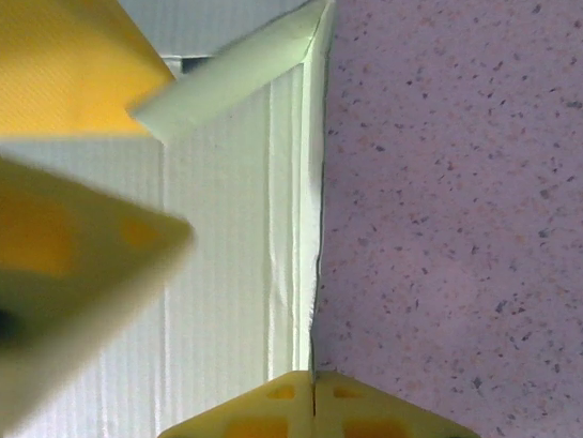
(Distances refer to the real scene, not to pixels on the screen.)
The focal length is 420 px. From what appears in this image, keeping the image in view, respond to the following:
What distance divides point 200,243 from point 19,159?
7.4 cm

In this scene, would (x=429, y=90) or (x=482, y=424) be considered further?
(x=429, y=90)

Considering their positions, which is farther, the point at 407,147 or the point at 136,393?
the point at 407,147

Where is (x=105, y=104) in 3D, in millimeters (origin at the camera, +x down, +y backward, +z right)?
(-25, -93, -40)

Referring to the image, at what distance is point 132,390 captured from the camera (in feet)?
0.499

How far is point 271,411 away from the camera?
0.072 meters

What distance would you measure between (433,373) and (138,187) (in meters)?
0.136

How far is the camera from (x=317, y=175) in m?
0.166

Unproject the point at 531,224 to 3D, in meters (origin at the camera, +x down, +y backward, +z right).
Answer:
(0.002, -0.172, 0.101)

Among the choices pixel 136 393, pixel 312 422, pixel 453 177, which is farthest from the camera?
pixel 453 177

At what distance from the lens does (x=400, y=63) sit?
17.9 centimetres

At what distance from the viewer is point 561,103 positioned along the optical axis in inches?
7.15

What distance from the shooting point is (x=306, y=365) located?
0.502ft

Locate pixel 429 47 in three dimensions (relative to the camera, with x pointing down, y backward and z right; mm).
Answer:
(-74, -181, 60)

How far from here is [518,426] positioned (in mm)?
158

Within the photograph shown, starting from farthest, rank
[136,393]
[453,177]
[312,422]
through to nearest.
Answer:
[453,177] → [136,393] → [312,422]

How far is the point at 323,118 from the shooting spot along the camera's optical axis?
0.558 ft

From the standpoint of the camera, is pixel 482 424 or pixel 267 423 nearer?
pixel 267 423

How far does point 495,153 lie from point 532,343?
8.0 cm

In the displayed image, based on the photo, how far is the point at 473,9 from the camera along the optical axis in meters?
0.186

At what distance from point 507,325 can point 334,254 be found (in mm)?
77

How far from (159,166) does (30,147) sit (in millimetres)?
49

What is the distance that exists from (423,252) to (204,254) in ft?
0.283
